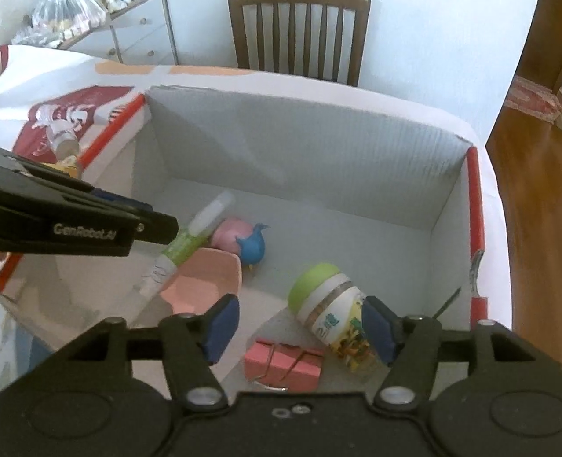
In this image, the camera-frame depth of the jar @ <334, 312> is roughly 198 millimeters.
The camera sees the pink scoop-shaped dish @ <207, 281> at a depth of 260 millimeters.
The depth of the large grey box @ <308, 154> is 261 millimeters.
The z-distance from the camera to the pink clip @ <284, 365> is 201 millimeters.
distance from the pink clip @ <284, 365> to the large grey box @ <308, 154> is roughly 162 millimeters
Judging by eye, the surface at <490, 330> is 75 millimeters from the camera.
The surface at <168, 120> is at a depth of 274 millimeters.
